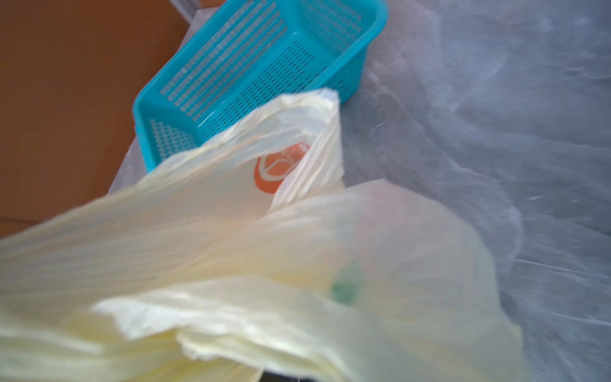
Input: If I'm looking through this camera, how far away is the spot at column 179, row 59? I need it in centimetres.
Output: The camera is 37.2 cm from the spot at column 179, row 59.
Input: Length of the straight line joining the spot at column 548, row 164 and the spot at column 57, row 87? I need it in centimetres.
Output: Estimated: 81.5 cm.
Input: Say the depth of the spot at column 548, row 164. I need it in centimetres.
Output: Somewhere near 23.1 cm.
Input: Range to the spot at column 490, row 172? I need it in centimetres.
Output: Close to 24.8 cm.
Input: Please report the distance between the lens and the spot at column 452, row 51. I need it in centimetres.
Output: It's 30.5 cm away.
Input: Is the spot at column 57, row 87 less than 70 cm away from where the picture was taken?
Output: yes
